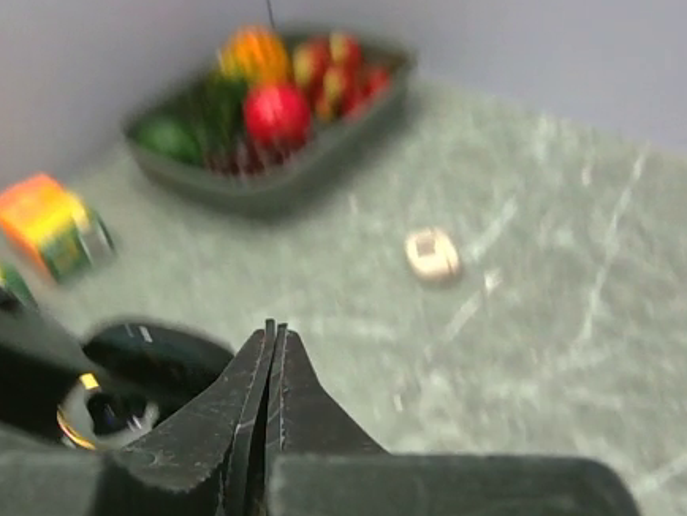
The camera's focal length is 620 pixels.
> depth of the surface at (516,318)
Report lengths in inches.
21.9 in.
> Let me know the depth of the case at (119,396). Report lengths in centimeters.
18.6 cm.
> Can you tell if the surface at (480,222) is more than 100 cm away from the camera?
No.
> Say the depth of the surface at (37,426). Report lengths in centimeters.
21.9 cm.
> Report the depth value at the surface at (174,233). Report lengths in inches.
26.4 in.
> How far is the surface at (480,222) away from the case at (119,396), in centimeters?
51.5 cm.
